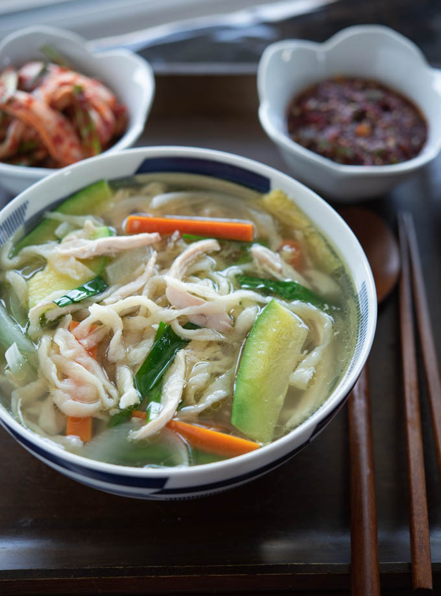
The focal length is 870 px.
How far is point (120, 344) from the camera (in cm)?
36.4
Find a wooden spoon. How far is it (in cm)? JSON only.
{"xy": [375, 247], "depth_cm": 46.3}
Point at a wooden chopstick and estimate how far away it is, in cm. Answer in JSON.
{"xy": [414, 429], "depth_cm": 38.9}
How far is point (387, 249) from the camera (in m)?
0.461
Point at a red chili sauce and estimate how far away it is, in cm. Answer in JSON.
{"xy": [356, 122], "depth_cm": 51.2}
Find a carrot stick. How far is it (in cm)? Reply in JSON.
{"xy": [192, 227], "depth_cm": 40.9}
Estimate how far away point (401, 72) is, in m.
0.540
